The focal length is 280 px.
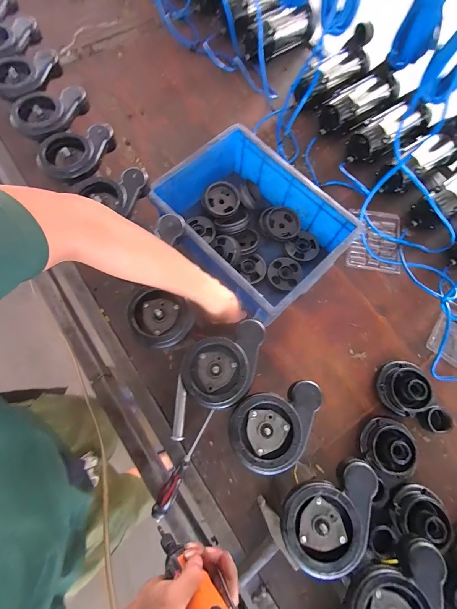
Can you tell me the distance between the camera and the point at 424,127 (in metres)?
0.806

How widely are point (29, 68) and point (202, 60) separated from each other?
0.546 m

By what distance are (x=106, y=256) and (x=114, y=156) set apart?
684mm

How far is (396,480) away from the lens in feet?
1.853

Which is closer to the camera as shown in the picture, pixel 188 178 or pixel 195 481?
pixel 195 481

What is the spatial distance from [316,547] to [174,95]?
1.216 meters

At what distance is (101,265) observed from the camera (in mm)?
329

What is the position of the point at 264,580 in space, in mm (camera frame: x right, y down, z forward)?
(72, 543, 547)

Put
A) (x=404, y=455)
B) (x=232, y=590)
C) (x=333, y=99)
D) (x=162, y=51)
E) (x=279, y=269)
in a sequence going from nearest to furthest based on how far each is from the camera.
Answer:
(x=232, y=590), (x=404, y=455), (x=279, y=269), (x=333, y=99), (x=162, y=51)

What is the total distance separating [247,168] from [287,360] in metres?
0.531

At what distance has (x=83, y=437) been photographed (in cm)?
59.3

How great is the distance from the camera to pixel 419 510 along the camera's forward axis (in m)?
0.526

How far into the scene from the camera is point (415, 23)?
0.446 m

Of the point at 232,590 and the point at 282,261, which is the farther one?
the point at 282,261

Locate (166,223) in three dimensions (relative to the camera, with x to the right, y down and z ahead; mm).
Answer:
(-123, -159, 549)

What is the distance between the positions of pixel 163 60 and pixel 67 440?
45.71 inches

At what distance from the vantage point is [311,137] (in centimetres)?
86.7

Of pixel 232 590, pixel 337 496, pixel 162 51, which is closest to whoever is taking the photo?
pixel 232 590

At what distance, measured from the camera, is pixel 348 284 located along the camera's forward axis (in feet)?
2.329

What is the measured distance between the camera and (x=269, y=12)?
3.022 ft

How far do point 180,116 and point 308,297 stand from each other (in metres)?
0.720

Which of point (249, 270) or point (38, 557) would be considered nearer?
point (38, 557)

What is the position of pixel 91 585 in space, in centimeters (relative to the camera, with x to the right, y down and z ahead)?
(-33.6, 69.1, 68.6)
